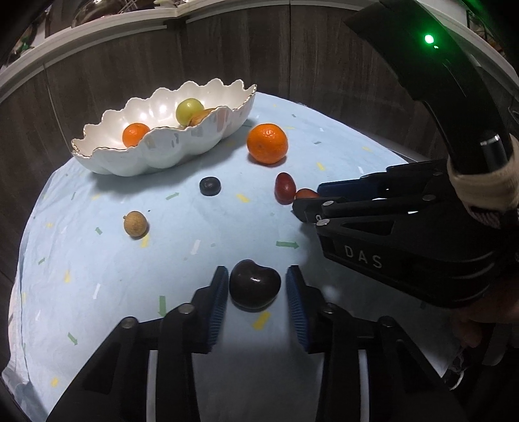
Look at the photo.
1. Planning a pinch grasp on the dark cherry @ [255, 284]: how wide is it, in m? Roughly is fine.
Just about 0.03 meters.
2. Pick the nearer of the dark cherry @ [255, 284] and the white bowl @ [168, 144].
The dark cherry is nearer.
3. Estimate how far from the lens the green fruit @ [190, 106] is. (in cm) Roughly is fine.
Roughly 26 centimeters from the viewpoint.
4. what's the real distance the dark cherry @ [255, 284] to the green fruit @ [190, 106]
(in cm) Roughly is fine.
Approximately 28 centimeters.
